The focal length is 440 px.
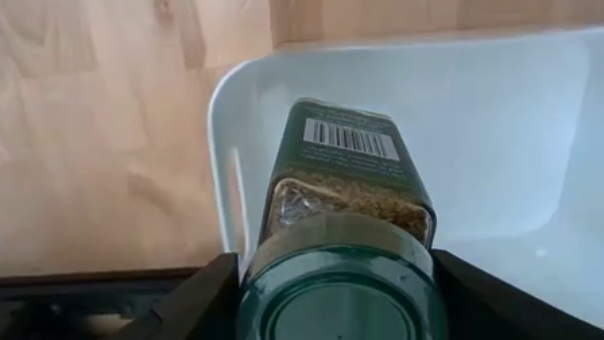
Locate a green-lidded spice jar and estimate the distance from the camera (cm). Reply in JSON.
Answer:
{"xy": [340, 309], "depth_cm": 8.3}

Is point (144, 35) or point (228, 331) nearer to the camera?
point (228, 331)

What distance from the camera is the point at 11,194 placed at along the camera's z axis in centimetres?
25.9

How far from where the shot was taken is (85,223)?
0.881ft

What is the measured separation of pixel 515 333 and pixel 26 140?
10.50 inches

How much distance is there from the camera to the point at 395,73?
0.778 feet

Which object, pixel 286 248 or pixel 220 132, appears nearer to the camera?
pixel 286 248

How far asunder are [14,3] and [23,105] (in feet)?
0.174

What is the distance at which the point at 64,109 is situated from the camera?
9.46 inches

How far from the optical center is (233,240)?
191 mm

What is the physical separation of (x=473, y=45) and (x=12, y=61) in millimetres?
242

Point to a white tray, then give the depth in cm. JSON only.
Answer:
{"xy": [526, 103], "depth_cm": 24.4}

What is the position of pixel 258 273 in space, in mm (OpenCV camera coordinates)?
(-9, 20, 85)

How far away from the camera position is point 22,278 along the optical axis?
0.920 feet

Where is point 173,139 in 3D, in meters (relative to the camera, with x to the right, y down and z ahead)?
(-0.074, -0.017, 0.249)

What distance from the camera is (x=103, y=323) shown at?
29.3 cm

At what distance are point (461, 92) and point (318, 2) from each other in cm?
9.0

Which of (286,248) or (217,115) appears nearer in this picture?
(286,248)

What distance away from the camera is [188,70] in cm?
23.4
